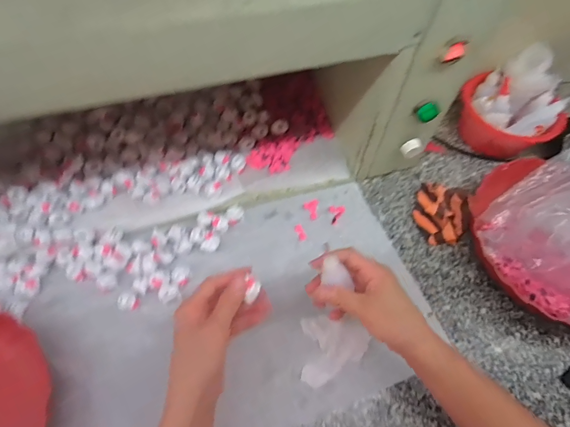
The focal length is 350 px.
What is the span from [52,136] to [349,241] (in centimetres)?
43.6

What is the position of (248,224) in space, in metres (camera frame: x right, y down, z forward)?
(-0.052, 0.016, 0.498)

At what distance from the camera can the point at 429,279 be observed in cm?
47.4

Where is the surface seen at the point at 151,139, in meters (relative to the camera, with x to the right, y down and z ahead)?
(-0.197, -0.109, 0.508)

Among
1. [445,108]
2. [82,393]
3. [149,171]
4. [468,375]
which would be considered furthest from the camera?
[149,171]

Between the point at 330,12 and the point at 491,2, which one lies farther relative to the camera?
the point at 491,2

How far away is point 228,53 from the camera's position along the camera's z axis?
11.16 inches

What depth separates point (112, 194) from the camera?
48.8 cm

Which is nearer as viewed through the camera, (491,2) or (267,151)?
(491,2)

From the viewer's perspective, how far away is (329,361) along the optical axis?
41.3 centimetres

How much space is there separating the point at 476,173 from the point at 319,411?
431 mm

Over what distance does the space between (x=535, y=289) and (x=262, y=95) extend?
48.4cm

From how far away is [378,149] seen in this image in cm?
48.4

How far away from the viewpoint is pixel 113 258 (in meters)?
0.452

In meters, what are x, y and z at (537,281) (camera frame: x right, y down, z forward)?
(0.322, 0.086, 0.440)

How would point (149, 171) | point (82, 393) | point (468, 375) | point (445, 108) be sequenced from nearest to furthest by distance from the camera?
point (468, 375), point (82, 393), point (445, 108), point (149, 171)

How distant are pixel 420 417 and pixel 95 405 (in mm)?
368

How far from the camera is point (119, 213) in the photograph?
0.481 metres

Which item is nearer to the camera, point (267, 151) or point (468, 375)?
point (468, 375)

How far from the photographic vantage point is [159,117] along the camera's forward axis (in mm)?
526

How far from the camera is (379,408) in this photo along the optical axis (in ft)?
1.293

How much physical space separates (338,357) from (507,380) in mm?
204

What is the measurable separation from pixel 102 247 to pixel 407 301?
38.3 centimetres
